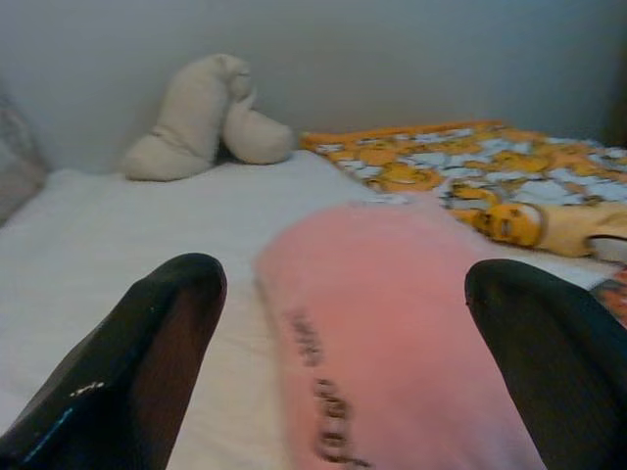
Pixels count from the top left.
Which is closer to where the photo was taken from, point <381, 145> or point <163, 130>? Answer in a sentence.
Looking at point <381, 145> and point <163, 130>, the camera sits closer to point <163, 130>.
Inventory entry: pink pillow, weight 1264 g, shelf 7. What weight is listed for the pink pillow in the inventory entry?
1264 g
What's the extra depth of point <7, 210> beyond point <251, 427>? In cm, please. No need to be exact. Answer in a sentence.
The range offset of point <7, 210> beyond point <251, 427> is 52 cm.
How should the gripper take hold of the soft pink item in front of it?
Pinch its sides gently
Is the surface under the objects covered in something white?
Yes, the surface has a white covering.
Check whether the pillow seen at <393, 324> lies at a greater depth than point <233, 79>. Write 1 for yes and 0 for no.
0
Which one is more in the foreground, point <348, 330> or point <557, 222>? Answer in a sentence.
The nearer to the camera, of point <348, 330> and point <557, 222>, is point <348, 330>.
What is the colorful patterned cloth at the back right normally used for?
It is normally used as a covering to lie on or under.
